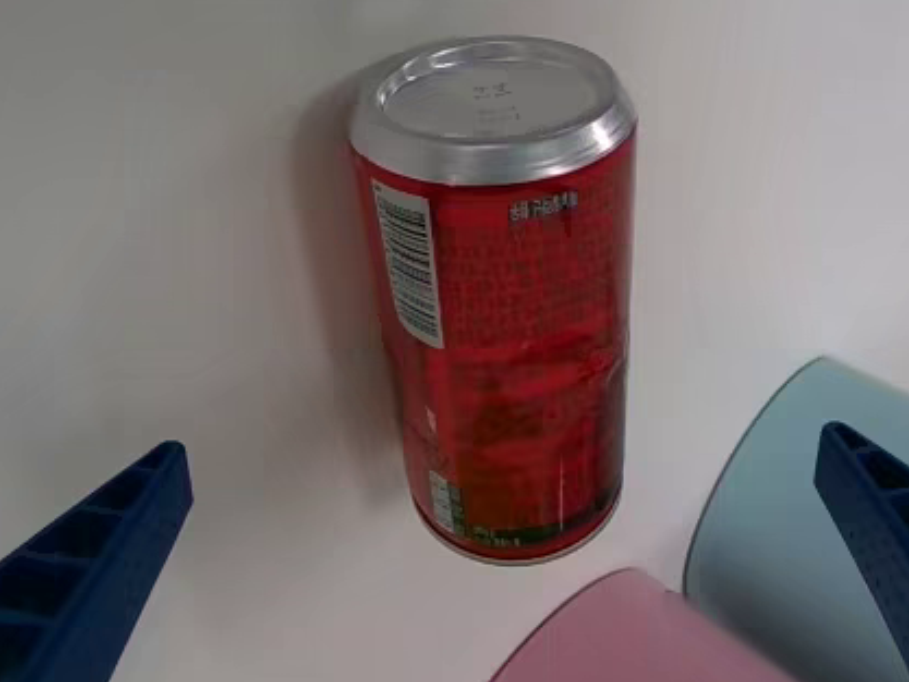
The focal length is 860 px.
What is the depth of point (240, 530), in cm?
18.6
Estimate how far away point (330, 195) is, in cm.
17.0
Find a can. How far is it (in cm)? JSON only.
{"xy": [498, 216], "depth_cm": 13.8}
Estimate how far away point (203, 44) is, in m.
0.140
